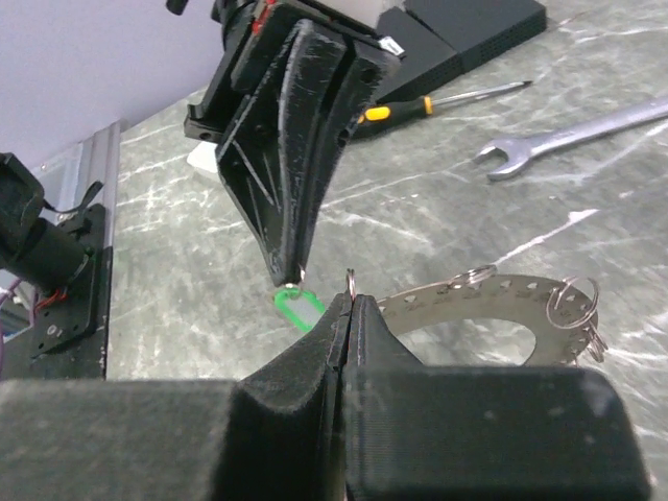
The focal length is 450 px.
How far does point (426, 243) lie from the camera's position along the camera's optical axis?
1.196 feet

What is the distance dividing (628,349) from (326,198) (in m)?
0.284

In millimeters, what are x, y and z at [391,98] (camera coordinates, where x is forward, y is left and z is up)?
(462, -60, 156)

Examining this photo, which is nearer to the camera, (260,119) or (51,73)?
(260,119)

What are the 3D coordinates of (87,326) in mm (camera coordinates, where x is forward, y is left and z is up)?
(461, 239, -74)

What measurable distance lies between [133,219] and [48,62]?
0.273 meters

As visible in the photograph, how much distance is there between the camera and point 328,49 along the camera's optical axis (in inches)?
7.86

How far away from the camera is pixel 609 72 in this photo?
1.278 ft

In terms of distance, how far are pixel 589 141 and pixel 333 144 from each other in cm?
25.0

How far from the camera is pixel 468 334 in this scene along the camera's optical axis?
1.008 feet

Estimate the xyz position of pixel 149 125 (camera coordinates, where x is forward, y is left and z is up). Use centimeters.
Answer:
(68.2, 26.6, 18.2)

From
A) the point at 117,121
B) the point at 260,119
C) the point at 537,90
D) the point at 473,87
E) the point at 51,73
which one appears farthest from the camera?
the point at 117,121

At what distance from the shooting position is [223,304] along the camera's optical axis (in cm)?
41.7

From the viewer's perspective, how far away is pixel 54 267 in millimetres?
490

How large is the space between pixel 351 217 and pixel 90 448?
386 mm

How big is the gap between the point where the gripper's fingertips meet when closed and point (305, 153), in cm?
10.0

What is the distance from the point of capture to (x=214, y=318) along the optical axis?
0.412m

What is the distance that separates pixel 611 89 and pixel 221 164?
34.3 cm

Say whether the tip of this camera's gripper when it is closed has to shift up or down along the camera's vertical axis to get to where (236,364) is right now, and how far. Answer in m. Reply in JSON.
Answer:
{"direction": "down", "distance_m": 0.074}

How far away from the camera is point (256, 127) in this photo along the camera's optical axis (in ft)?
0.781

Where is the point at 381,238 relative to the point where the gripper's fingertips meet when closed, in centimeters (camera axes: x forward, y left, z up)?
(23.8, -3.4, 2.8)

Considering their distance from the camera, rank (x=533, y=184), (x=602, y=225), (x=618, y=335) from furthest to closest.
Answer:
(x=533, y=184)
(x=602, y=225)
(x=618, y=335)

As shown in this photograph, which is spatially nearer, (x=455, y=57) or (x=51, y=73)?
(x=455, y=57)

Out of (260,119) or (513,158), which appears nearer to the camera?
(260,119)

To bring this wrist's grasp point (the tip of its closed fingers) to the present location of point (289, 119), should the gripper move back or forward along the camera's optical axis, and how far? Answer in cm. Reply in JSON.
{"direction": "forward", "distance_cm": 6.4}

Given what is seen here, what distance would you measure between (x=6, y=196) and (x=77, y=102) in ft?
1.021

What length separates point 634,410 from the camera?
24.1cm
